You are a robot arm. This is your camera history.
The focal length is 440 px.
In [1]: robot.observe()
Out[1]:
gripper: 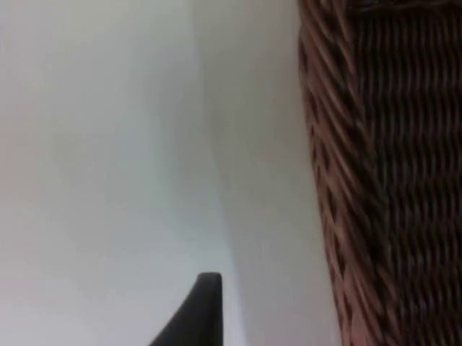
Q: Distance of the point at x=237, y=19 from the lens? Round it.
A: The z-distance from the camera to the point at x=237, y=19 is 0.22 m.
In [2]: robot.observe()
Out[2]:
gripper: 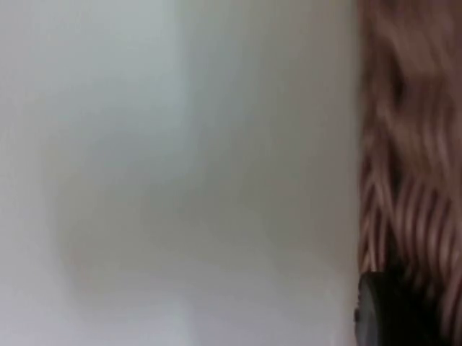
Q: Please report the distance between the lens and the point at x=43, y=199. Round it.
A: In camera coordinates, the point at x=43, y=199 has a depth of 0.11 m.
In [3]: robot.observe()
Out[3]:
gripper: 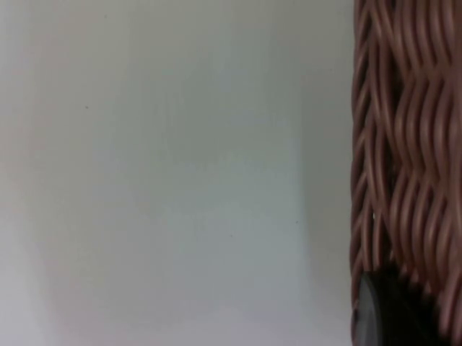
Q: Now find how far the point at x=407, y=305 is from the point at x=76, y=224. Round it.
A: The point at x=76, y=224 and the point at x=407, y=305 sit about 0.15 m from each other.
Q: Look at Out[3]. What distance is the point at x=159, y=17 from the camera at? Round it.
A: Seen from the camera, the point at x=159, y=17 lies at a depth of 0.22 m.
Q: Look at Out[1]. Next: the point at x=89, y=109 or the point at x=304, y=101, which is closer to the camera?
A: Measured from the camera, the closer of the point at x=89, y=109 and the point at x=304, y=101 is the point at x=89, y=109.
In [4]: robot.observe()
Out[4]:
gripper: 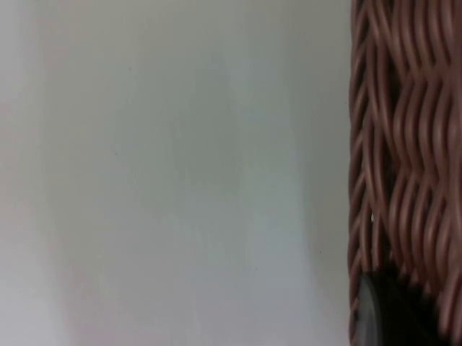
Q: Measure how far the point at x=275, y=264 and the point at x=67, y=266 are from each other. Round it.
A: A straight line from the point at x=275, y=264 to the point at x=67, y=266 would be 0.11 m long.
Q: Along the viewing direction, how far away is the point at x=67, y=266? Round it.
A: From the lens, the point at x=67, y=266 is about 0.22 m away.
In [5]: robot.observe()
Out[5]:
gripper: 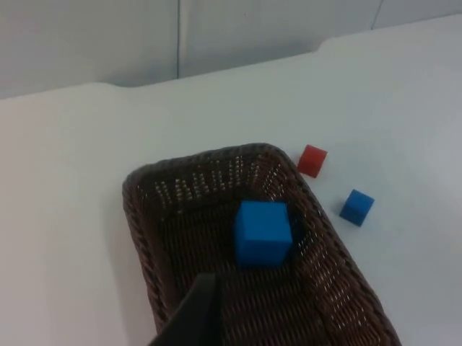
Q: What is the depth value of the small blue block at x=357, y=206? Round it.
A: The small blue block at x=357, y=206 is at a depth of 0.53 m.
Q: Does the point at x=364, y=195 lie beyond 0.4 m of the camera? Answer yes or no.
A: Yes.
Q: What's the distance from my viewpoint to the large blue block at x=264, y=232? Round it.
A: The depth at the large blue block at x=264, y=232 is 0.44 m.
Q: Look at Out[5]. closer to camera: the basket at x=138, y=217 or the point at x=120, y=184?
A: Between the basket at x=138, y=217 and the point at x=120, y=184, the one that comes first in depth is the basket at x=138, y=217.
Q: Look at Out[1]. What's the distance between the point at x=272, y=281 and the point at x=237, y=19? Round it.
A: The estimated distance from the point at x=237, y=19 to the point at x=272, y=281 is 0.13 m.
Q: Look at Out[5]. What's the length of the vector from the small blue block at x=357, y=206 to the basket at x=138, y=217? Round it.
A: The distance of the small blue block at x=357, y=206 from the basket at x=138, y=217 is about 0.26 m.
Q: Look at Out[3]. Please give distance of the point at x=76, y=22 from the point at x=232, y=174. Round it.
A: The point at x=76, y=22 and the point at x=232, y=174 sit about 0.11 m from each other.
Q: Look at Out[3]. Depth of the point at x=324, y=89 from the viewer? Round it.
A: Measured from the camera, the point at x=324, y=89 is 0.26 m away.
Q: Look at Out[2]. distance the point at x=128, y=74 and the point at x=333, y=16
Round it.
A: The point at x=128, y=74 and the point at x=333, y=16 are 0.06 m apart.
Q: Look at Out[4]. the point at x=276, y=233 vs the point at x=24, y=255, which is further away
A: From the camera's viewpoint, the farther of the point at x=276, y=233 and the point at x=24, y=255 is the point at x=276, y=233.
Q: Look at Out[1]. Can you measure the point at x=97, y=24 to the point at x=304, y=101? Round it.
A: A string stretched from the point at x=97, y=24 to the point at x=304, y=101 would measure 0.10 m.
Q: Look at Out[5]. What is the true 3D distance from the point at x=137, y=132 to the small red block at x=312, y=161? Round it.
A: The 3D distance between the point at x=137, y=132 and the small red block at x=312, y=161 comes to 0.24 m.
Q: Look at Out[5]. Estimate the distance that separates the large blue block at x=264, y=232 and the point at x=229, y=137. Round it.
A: As the crow flies, the large blue block at x=264, y=232 to the point at x=229, y=137 is 0.22 m.
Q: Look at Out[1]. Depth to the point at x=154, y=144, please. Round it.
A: Along the camera's viewing axis, the point at x=154, y=144 is 0.20 m out.
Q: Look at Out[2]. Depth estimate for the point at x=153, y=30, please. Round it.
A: The point at x=153, y=30 lies at roughly 0.11 m from the camera.
